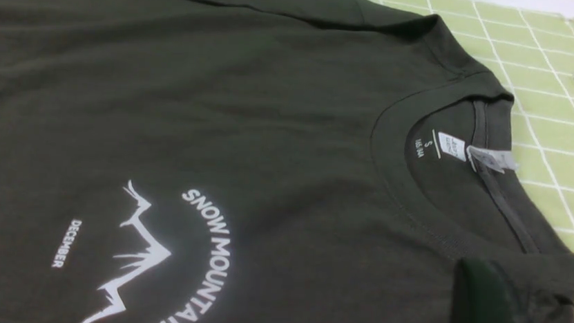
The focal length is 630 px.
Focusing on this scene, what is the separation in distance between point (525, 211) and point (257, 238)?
0.17 metres

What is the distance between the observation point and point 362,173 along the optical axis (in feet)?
1.21

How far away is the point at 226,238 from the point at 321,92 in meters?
0.15

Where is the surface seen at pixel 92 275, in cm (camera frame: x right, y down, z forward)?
(-8.4, 5.0, 28.3)

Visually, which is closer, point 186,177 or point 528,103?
point 186,177

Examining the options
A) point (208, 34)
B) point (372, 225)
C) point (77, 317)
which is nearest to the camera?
point (77, 317)

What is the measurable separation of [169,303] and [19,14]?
0.818 feet

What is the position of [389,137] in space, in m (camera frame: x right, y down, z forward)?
(0.066, -0.016, 0.400)

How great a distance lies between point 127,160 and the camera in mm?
342

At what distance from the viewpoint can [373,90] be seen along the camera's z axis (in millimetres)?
441

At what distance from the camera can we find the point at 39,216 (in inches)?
11.94

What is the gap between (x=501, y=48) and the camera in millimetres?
535

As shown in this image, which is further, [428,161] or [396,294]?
[428,161]

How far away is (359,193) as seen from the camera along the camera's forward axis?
1.161 ft

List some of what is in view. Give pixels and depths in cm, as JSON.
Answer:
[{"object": "collar", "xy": [446, 169], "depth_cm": 38.4}]

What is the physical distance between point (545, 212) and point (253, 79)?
20.5cm

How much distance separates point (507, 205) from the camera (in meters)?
0.37

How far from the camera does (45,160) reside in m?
0.33
